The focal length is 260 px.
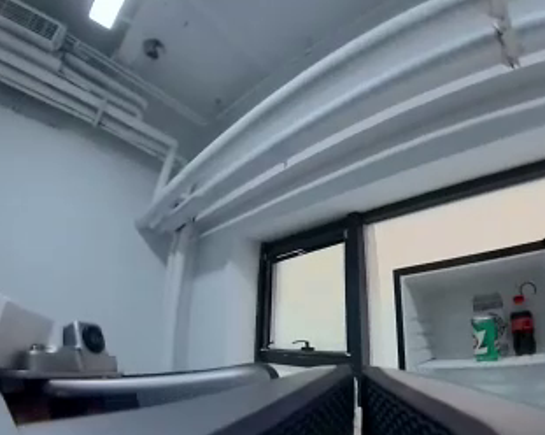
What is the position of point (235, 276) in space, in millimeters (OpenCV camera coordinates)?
(-286, 435, 2031)

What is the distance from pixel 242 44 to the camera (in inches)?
85.39

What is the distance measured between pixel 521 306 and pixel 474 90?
3.046 feet

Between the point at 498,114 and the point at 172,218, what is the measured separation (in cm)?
246.9

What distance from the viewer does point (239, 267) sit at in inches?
81.56

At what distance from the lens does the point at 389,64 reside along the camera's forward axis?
0.928m

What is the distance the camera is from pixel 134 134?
2.556 metres

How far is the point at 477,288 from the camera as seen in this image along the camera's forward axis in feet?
1.920

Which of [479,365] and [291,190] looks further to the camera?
[291,190]

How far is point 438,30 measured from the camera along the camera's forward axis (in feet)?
2.192

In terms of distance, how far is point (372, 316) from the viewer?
1313 mm

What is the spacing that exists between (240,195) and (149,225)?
3.717 ft

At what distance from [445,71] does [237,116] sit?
209.7 centimetres

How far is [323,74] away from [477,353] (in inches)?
42.11

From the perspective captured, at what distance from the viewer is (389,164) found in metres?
1.201

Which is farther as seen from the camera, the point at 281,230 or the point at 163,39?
the point at 163,39

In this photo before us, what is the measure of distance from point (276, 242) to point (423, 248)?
3.915ft

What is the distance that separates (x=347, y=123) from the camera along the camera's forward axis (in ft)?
3.834

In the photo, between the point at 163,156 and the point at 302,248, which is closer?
the point at 302,248

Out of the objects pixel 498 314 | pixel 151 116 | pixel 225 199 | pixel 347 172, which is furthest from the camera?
pixel 151 116

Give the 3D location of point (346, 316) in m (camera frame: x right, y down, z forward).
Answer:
(0.384, 0.549, 1.355)

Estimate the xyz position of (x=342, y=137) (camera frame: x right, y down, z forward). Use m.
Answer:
(0.349, -0.424, 1.334)

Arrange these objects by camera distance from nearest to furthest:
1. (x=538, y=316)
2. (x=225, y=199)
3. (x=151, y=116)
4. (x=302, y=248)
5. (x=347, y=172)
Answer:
(x=538, y=316)
(x=347, y=172)
(x=302, y=248)
(x=225, y=199)
(x=151, y=116)
